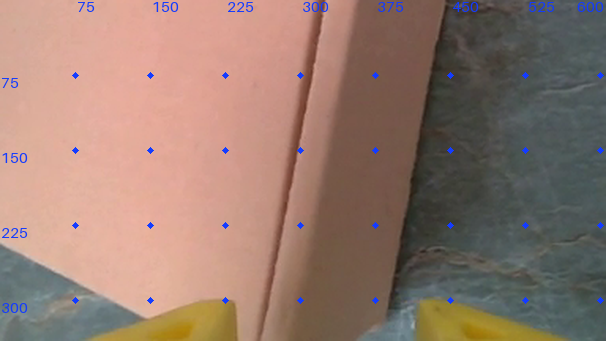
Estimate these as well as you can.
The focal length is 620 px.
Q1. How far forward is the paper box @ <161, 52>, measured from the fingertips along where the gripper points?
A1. Roughly 44 millimetres.

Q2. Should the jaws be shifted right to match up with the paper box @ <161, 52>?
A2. No.

